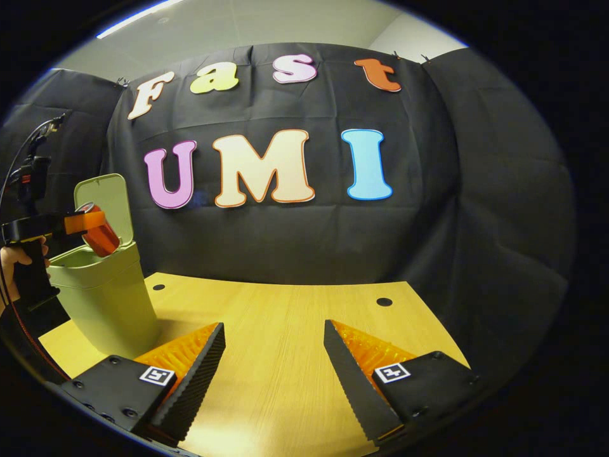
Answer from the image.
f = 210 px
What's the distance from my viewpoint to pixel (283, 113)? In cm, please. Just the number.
62.6
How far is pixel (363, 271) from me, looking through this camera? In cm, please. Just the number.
71.7
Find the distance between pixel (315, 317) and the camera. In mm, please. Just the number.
521
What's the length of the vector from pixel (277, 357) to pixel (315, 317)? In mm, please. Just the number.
188
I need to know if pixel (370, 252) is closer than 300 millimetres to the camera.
No.
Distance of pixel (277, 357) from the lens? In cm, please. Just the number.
35.9
